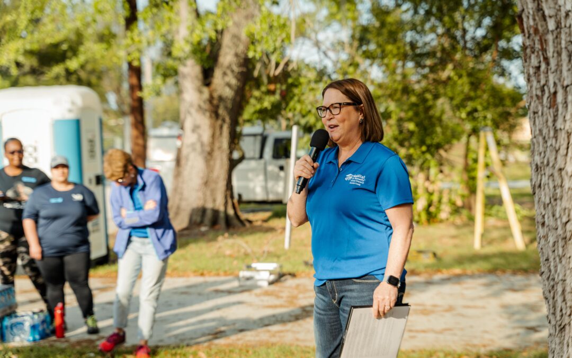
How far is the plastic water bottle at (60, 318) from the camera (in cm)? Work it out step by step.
Endpoints: (59, 302), (60, 338)
Physical size ≈ 35.1 cm
Apparent size = √((60 - 59)² + (338 - 302)²) = 36 px
Focal length ≈ 660 px
Depth = focal length × physical size / apparent size = 660 × 35.1 / 36 = 643.5 cm
